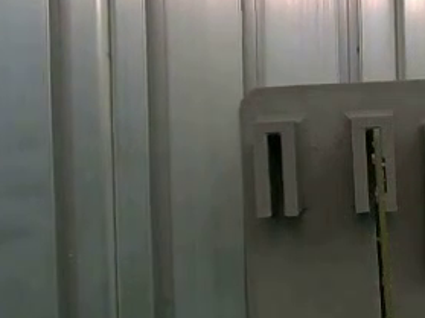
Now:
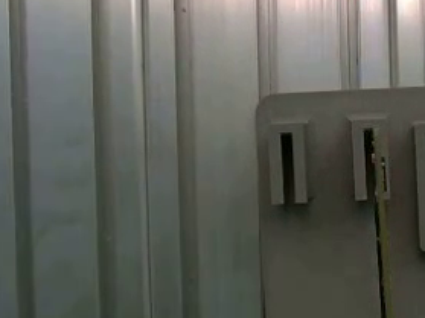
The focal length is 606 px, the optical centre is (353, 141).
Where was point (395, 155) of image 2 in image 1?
[402, 160]
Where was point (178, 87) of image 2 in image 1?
[151, 80]
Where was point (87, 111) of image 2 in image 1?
[44, 108]
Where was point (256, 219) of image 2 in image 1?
[240, 234]
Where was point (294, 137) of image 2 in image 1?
[283, 138]
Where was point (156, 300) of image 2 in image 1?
out of view
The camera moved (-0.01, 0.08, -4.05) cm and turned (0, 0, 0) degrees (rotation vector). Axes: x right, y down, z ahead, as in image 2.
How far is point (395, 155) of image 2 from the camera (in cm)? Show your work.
In image 1: (402, 160)
Lens distortion: small
With the camera's turn undone = (402, 160) rotated by (0, 0, 0) degrees = (402, 160)
Parallax in x = 402 − 395 = 7 px, too small to triangulate
Depth by eye ≈ 28.1 cm
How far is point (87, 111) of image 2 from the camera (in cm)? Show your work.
In image 1: (44, 108)
Lens distortion: small
With the camera's turn undone = (44, 108) rotated by (0, 0, 0) degrees = (44, 108)
Parallax in x = 44 − 87 = -43 px
Pixels from centre = 44 − 353 = -309 px
Depth = (focal length × move right − pixels from centre × move ahead) ÷ parallax = (606 × (-0.01) − (-309) × (-4.05)) ÷ (-43) = (-6.06 − 1251.45) ÷ (-43) = -1257.51 ÷ (-43) = 29.2 cm
